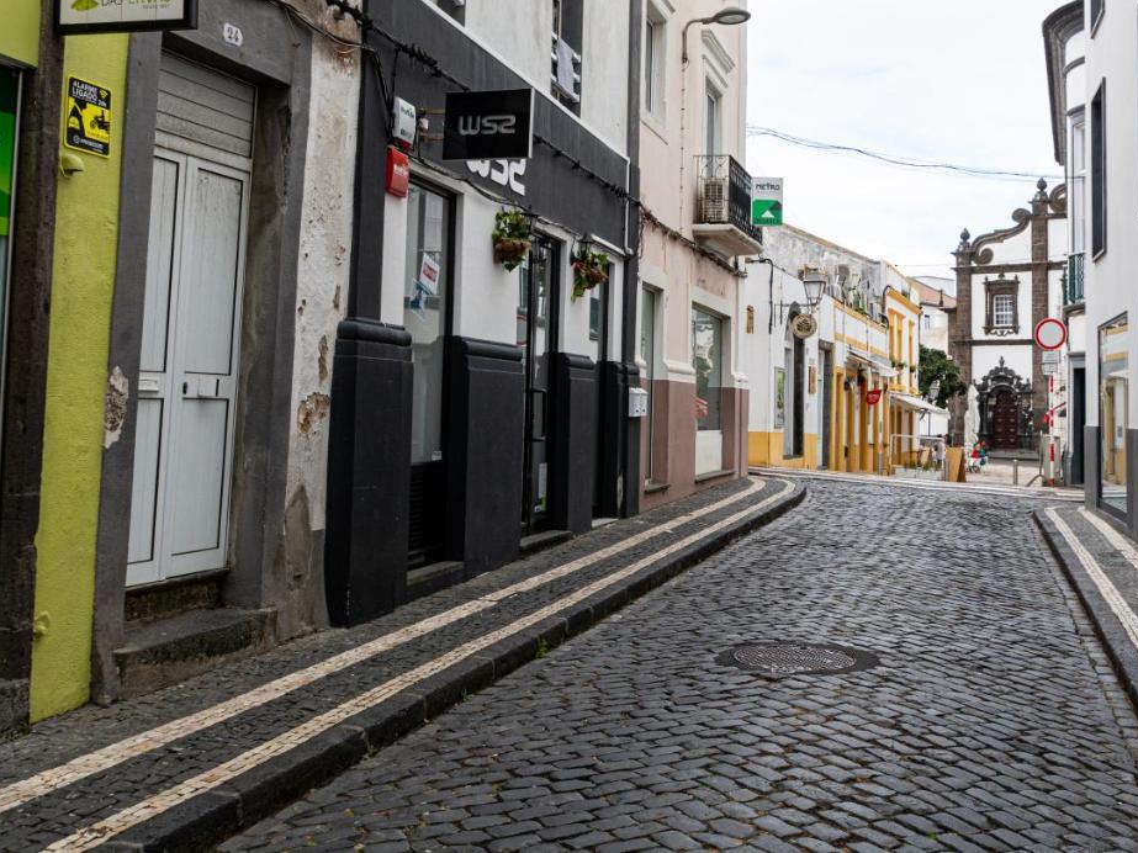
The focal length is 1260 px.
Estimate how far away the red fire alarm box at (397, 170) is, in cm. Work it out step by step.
Edge pixels: (398, 146), (396, 197)
Physical size ≈ 33.8 cm
Size in the image = √((398 - 396)² + (197 - 146)²) = 51 px
Depth = focal length · physical size / size in the image = 1260 · 33.8 / 51 = 835.1 cm
